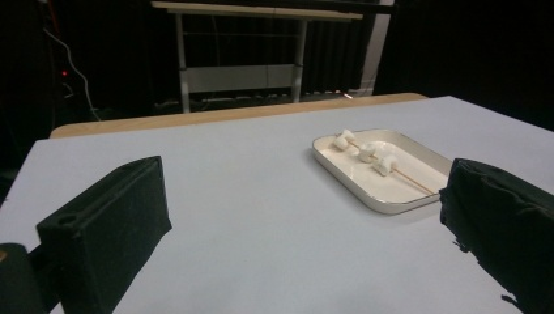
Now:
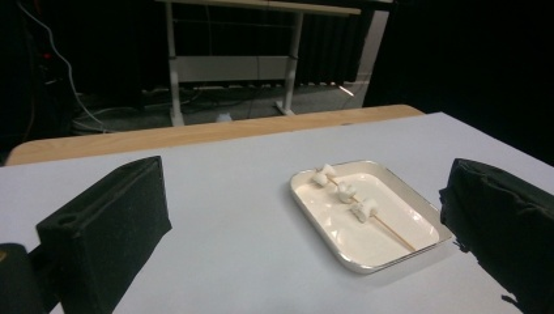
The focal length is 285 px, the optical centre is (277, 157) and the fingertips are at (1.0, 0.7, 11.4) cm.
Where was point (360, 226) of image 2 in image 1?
[382, 179]
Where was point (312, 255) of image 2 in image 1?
[340, 202]
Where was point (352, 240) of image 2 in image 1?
[376, 188]
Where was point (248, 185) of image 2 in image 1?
[273, 151]
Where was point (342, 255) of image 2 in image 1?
[369, 195]
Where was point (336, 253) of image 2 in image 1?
[363, 197]
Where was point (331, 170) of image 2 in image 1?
[350, 134]
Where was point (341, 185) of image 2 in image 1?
[361, 144]
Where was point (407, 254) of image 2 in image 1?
[428, 195]
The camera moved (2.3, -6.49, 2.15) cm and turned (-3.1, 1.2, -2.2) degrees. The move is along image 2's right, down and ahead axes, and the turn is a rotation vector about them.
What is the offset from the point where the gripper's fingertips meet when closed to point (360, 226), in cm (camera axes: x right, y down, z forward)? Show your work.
In image 1: (382, 179)
Lens distortion: small
With the camera's turn undone = (382, 179) rotated by (3.1, -1.2, 2.2) degrees = (374, 167)
Parallax in y = 167 - 226 = -59 px
Pixels from centre = 167 - 157 = 10 px
Depth = (focal length * move down - pixels from centre * move ahead) / parallax = (285 * (-6.49) - 10 * 2.15) / (-59) = (-1849.65 - 21.5) / (-59) = -1871.15 / (-59) = 31.7 cm
Right of the camera = (x - centre x) * depth / focal length = (360 - 277) * 31.7 / 285 = 9.2 cm
Down from the camera = (y - centre y) * depth / focal length = (226 - 157) * 31.7 / 285 = 7.7 cm
From the fingertips = (right, down, depth) - fingertips = (9.2, 7.7, 31.7) - (1.0, 0.7, 11.4) = (8.2, 7.0, 20.3) cm
Would closing now pinch that exact spot? no
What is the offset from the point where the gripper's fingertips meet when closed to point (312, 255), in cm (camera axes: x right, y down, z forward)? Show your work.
In image 1: (340, 202)
Lens distortion: small
With the camera's turn undone = (340, 202) rotated by (3.1, -1.2, 2.2) degrees = (332, 188)
Parallax in y = 188 - 255 = -67 px
Pixels from centre = 188 - 157 = 31 px
Depth = (focal length * move down - pixels from centre * move ahead) / parallax = (285 * (-6.49) - 31 * 2.15) / (-67) = (-1849.65 - 66.65) / (-67) = -1916.3 / (-67) = 28.6 cm
Right of the camera ~ 3.6 cm
Down from the camera ~ 10.0 cm
From the fingertips = (right, down, depth) - fingertips = (3.6, 10.0, 28.6) - (1.0, 0.7, 11.4) = (2.6, 9.3, 17.2) cm
Would closing now pinch that exact spot? no
